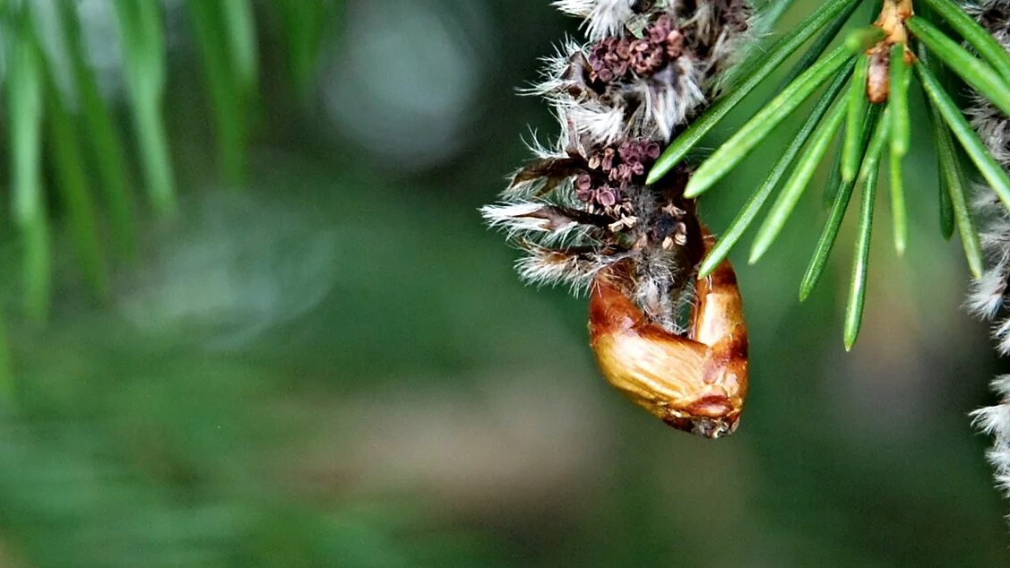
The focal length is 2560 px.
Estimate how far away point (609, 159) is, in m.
0.149
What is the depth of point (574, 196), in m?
0.152
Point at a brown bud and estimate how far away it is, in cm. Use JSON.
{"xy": [675, 357], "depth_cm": 15.5}
